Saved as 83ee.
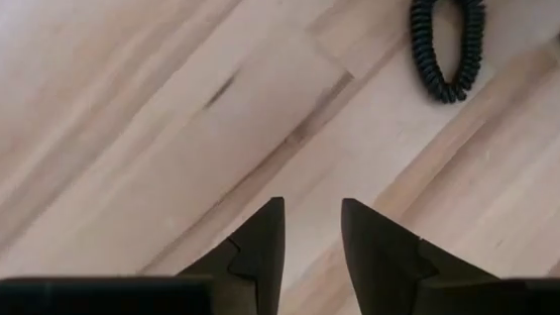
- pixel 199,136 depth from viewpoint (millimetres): 157
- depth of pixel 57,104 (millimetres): 155
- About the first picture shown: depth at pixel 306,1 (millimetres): 155
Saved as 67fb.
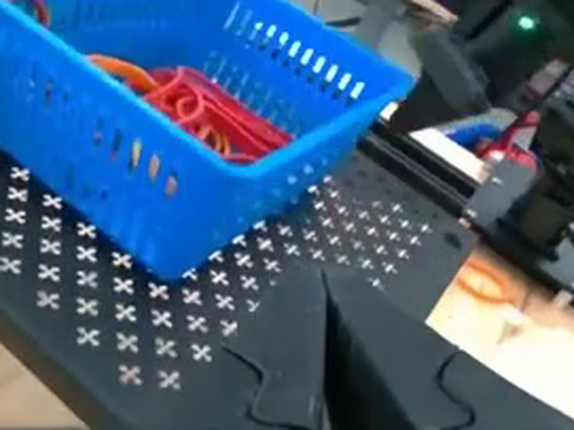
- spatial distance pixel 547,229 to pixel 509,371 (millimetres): 177
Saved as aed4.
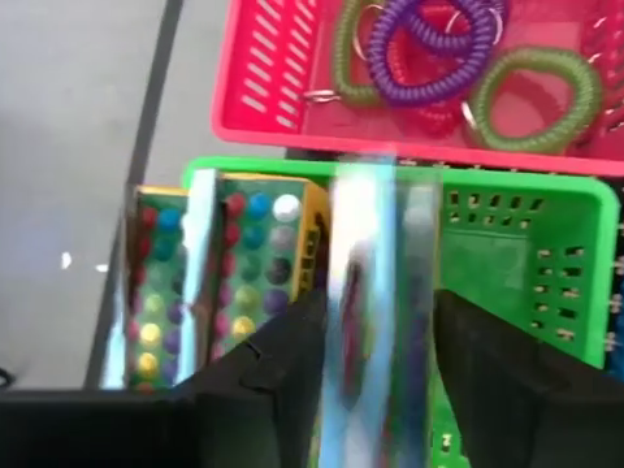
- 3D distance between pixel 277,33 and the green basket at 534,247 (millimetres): 145
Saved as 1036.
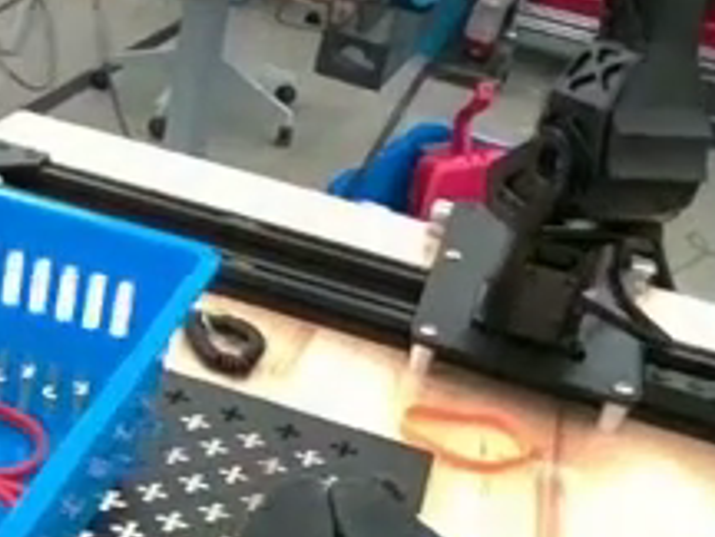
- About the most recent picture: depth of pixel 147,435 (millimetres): 273
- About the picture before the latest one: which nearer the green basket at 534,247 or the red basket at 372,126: green basket
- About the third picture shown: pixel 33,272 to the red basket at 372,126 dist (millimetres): 1781
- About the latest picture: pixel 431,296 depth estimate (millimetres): 635
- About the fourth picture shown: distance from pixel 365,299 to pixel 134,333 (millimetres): 389
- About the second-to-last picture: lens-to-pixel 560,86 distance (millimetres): 170
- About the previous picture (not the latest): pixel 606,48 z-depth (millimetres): 149
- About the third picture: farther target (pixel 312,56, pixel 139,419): pixel 312,56
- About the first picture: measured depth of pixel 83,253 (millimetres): 160
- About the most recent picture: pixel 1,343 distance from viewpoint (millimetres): 254
